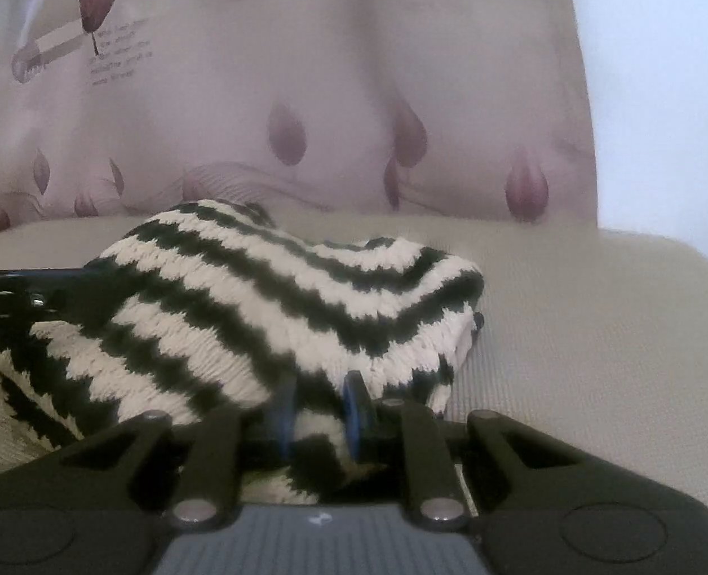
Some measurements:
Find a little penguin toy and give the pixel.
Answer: I can't see the little penguin toy here.
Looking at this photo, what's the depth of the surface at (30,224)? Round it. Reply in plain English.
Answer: The depth is 64 centimetres.
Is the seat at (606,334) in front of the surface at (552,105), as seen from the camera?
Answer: Yes
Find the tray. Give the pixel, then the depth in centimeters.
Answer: I can't tell, because I don't see any tray.
